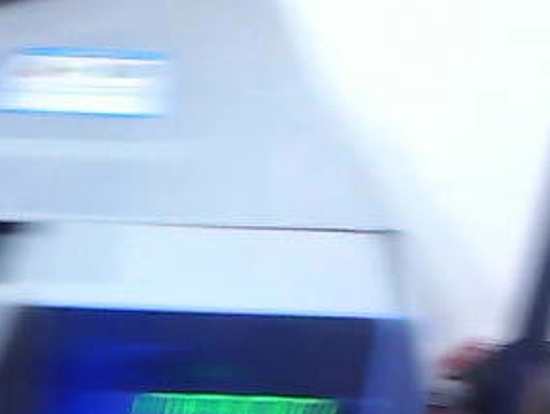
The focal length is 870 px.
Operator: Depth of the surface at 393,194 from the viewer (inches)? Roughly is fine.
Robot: About 23 inches
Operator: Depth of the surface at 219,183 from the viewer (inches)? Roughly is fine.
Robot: About 9 inches
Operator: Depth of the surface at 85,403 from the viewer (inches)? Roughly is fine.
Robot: About 7 inches
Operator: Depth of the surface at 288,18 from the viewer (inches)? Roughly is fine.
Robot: About 15 inches
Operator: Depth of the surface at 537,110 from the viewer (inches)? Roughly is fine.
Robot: About 23 inches
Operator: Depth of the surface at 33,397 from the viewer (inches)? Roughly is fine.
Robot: About 7 inches
